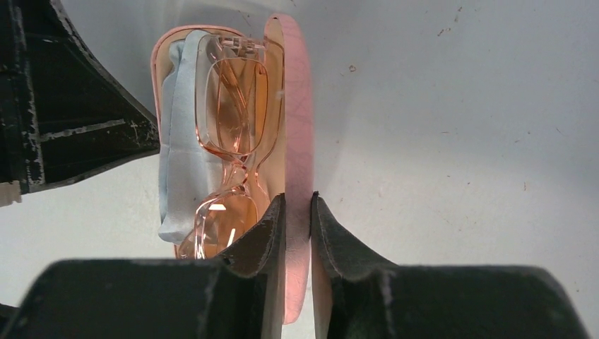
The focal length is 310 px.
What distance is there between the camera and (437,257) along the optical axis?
0.22m

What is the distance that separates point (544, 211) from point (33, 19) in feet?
0.98

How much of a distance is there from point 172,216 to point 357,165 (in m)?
0.12

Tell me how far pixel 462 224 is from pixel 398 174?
2.43 inches

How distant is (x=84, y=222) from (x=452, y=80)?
0.898 ft

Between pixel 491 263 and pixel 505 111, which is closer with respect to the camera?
pixel 505 111

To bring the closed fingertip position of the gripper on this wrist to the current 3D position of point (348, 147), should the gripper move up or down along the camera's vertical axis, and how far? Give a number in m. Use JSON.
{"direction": "up", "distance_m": 0.031}

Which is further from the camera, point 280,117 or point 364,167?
point 364,167

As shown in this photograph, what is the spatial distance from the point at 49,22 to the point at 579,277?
0.35 metres

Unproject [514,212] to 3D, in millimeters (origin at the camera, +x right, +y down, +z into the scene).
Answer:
(150, 31, 213)

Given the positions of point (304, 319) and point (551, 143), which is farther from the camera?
point (304, 319)

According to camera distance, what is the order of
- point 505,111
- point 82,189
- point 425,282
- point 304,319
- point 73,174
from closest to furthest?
point 425,282 < point 73,174 < point 505,111 < point 82,189 < point 304,319

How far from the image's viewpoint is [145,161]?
209mm

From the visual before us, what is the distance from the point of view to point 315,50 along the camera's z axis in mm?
188

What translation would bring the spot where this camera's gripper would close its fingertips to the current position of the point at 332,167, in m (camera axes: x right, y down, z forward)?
(0.022, -0.018, 0.058)

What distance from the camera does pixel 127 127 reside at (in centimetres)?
16.3

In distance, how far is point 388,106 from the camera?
0.642 feet

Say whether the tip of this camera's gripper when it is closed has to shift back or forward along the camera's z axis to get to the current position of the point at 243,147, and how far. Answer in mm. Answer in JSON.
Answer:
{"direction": "forward", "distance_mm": 27}

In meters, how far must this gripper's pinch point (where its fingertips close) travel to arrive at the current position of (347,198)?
0.07

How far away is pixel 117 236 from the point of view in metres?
0.22

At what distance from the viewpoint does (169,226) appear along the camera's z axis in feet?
0.59

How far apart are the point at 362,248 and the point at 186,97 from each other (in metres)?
0.14

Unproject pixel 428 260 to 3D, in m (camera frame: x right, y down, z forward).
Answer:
(0.093, 0.068, 0.224)

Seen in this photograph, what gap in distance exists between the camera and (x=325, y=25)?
0.604ft

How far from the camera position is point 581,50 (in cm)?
18.4

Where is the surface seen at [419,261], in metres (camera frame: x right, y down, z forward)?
(0.087, 0.068, 0.224)

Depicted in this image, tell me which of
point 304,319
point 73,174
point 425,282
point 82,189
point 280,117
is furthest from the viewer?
point 304,319
